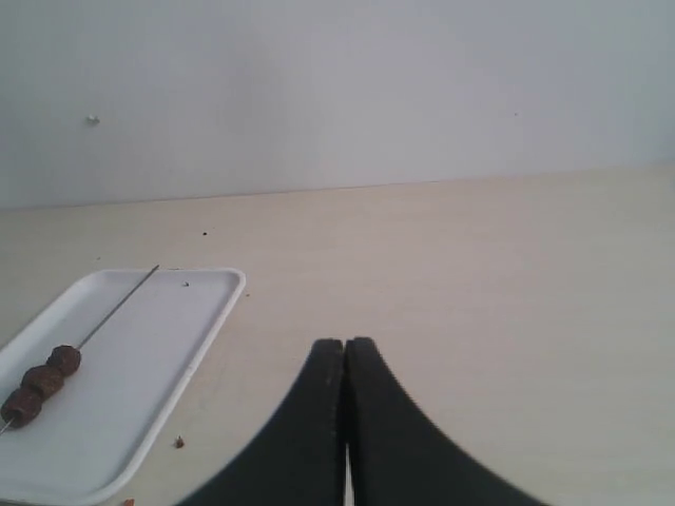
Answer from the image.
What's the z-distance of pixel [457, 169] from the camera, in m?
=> 0.665 metres.
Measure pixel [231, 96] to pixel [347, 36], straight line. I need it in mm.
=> Around 161 millimetres.
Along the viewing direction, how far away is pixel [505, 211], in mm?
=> The camera is 585 millimetres from pixel [505, 211].
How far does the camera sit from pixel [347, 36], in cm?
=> 59.0 centimetres, roughly.
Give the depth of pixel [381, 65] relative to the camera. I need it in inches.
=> Pixel [381, 65] sits about 23.8 inches away.
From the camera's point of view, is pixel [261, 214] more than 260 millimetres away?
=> yep
